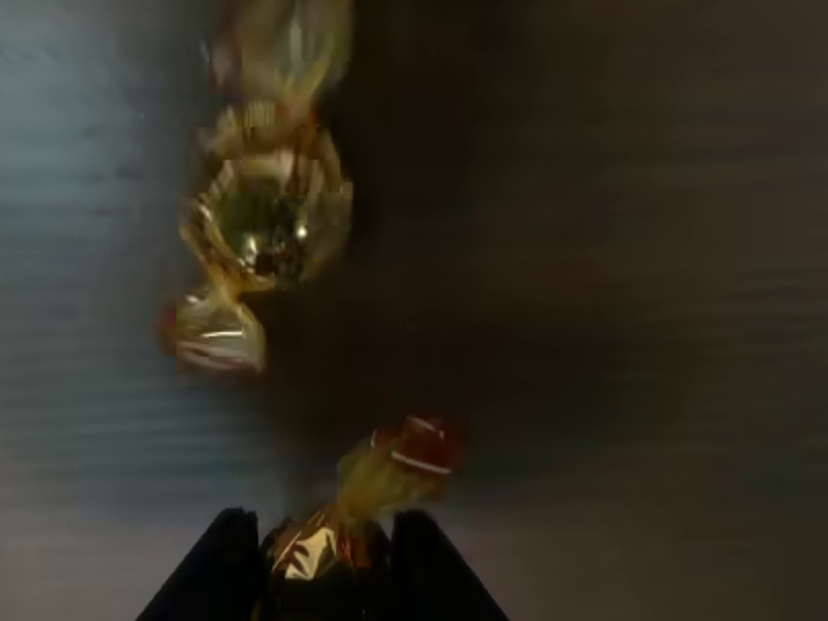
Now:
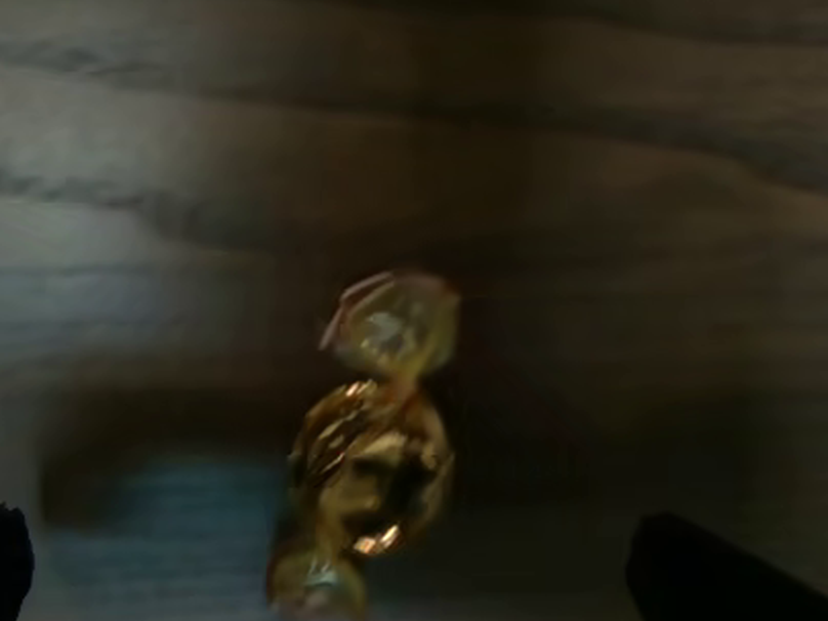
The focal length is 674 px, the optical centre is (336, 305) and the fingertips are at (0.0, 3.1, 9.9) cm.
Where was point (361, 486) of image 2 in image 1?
[252, 213]
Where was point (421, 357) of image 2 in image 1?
[316, 72]
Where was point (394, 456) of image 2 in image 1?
[284, 173]
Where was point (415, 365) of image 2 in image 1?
[310, 83]
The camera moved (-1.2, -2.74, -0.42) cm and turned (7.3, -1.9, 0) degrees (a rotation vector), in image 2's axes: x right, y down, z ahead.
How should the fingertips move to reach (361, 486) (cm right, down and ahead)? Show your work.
In image 1: (252, 213)
Lens distortion: small
With the camera's turn undone = (252, 213) rotated by (-7.3, 1.9, 0) degrees = (275, 300)
Disparity in y = 300 - 486 = -186 px
Pixels from centre = 300 - 305 = -5 px
Depth = (focal length * move down - pixels from centre * move ahead) / disparity = (674 * (-2.74) - (-5) * (-0.42)) / (-186) = (-1846.76 - 2.1) / (-186) = -1848.86 / (-186) = 9.9 cm
Right of the camera = (x - centre x) * depth / focal length = (361 - 336) * 9.9 / 674 = 0.4 cm
Down from the camera = (y - centre y) * depth / focal length = (486 - 305) * 9.9 / 674 = 2.7 cm
From the fingertips = (right, down, depth) - fingertips = (0.4, 2.7, 9.9) - (0.0, 3.1, 9.9) = (0.4, -0.4, 0.0) cm
Between the fingers? yes
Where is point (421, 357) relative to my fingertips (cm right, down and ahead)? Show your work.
In image 1: (316, 72)
Lens distortion: small
With the camera's turn undone = (316, 72) rotated by (-7.3, 1.9, 0) degrees = (339, 165)
Disparity in y = 165 - 357 = -192 px
Pixels from centre = 165 - 305 = -140 px
Depth = (focal length * move down - pixels from centre * move ahead) / disparity = (674 * (-2.74) - (-140) * (-0.42)) / (-192) = (-1846.76 - 58.8) / (-192) = -1905.56 / (-192) = 9.9 cm
Right of the camera = (x - centre x) * depth / focal length = (421 - 336) * 9.9 / 674 = 1.2 cm
Down from the camera = (y - centre y) * depth / focal length = (357 - 305) * 9.9 / 674 = 0.8 cm
From the fingertips = (right, down, depth) - fingertips = (1.2, 0.8, 9.9) - (0.0, 3.1, 9.9) = (1.2, -2.3, 0.0) cm
Between the fingers? no
